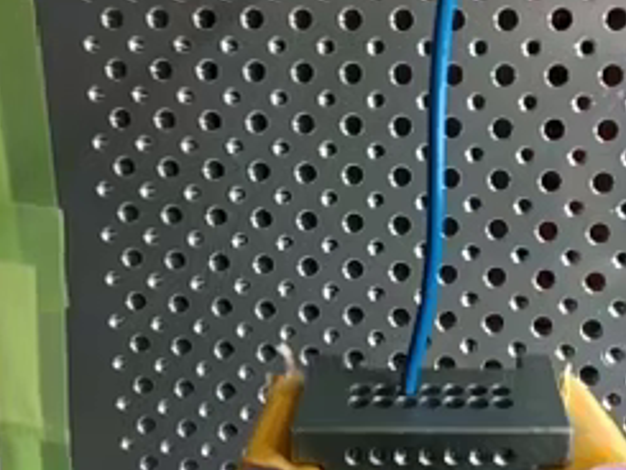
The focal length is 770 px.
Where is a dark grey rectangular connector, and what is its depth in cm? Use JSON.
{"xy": [481, 430], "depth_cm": 10.9}
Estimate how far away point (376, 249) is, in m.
0.325
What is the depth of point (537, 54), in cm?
29.2
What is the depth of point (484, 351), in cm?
32.5
